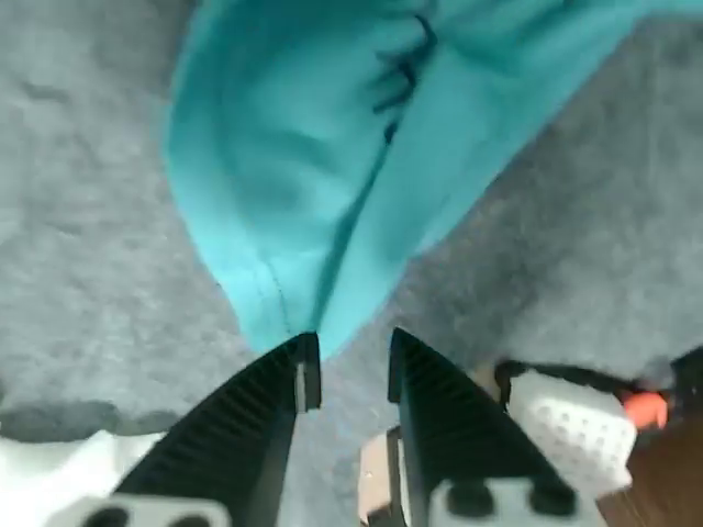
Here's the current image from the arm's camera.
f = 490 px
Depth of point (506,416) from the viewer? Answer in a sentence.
From the lens, point (506,416) is about 9.6 cm away.
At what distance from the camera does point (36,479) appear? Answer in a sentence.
The camera sees point (36,479) at a depth of 17.4 cm.
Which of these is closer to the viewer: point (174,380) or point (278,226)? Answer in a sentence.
Weighing point (174,380) against point (278,226) for camera distance, the nearer is point (278,226).
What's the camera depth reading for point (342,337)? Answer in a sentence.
The camera is separated from point (342,337) by 17.2 cm.
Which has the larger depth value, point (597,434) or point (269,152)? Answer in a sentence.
For point (597,434) versus point (269,152), the deeper object is point (597,434).
